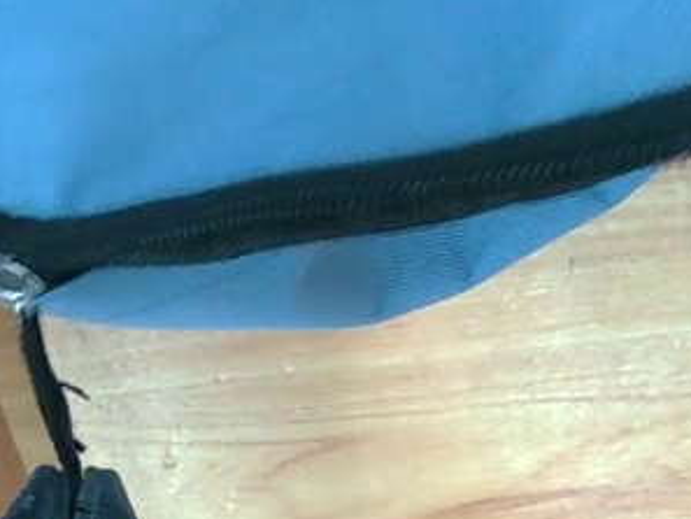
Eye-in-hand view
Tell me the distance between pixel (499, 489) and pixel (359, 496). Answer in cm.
My estimate is 3.7 cm.

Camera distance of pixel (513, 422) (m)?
0.281 m, roughly.

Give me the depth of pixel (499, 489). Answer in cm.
Approximately 28.3 cm.

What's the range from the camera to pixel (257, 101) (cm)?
Around 16.5 cm.

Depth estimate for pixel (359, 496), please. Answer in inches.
Close to 11.2 in.

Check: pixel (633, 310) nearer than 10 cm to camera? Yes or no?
No

